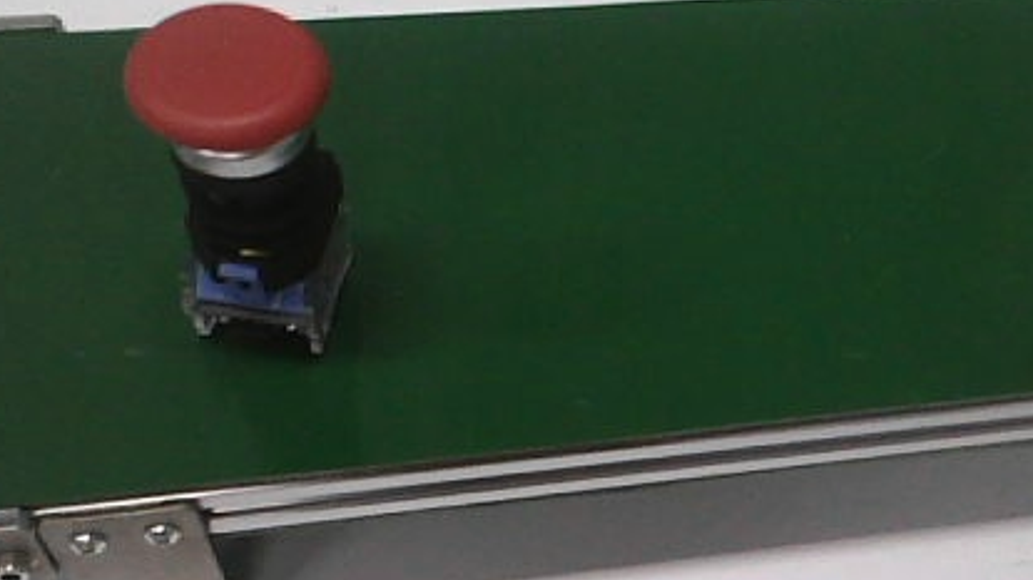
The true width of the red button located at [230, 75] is 3.8 cm.
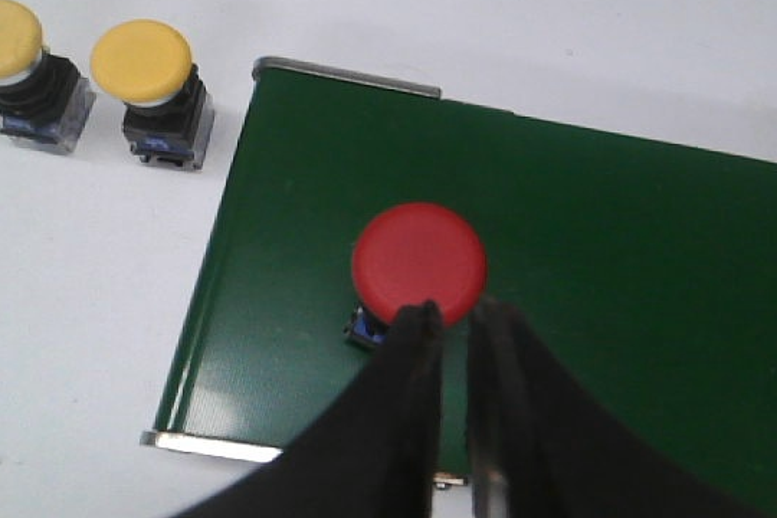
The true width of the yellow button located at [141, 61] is 3.8 cm.
